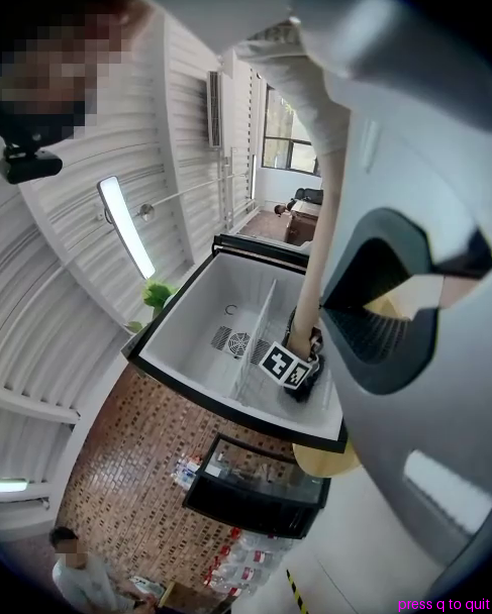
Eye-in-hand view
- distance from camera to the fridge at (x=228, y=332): 0.54 m
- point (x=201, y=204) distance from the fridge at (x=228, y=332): 3.17 m
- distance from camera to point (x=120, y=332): 1.85 m
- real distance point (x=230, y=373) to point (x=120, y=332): 2.26 m
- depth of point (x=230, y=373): 0.46 m
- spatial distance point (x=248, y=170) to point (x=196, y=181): 2.11 m
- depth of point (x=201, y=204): 2.70 m
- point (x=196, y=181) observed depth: 2.29 m
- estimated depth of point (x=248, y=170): 3.43 m
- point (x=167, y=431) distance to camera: 1.28 m
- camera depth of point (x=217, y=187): 2.95 m
